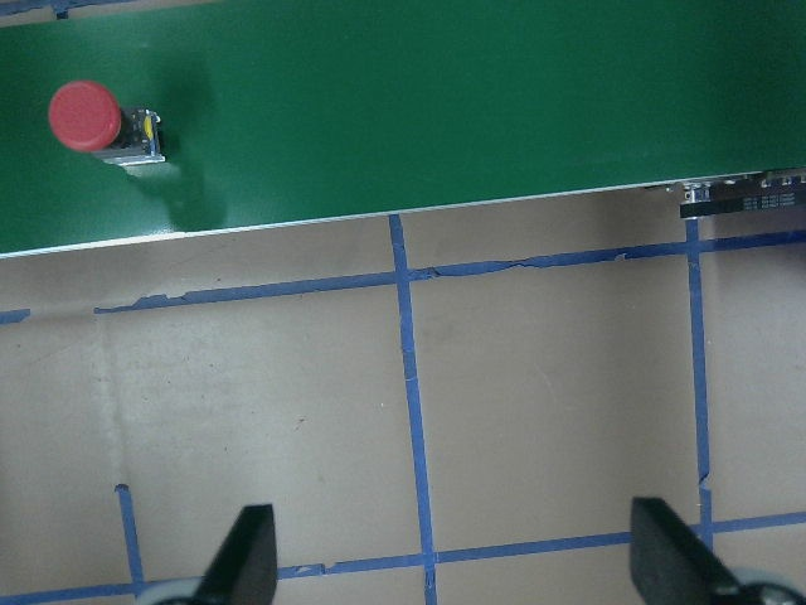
Operator: Moving forward 30 centimetres along where it's aimed, does the hand stay short of the red cap located at 85,112? (Y/N)
Robot: N
Operator: how do i move the hand so it points straight at the red cap located at 85,112, left/right and up/down
Tell me briefly.
Robot: Roughly 19.4 centimetres left and 14.5 centimetres up.
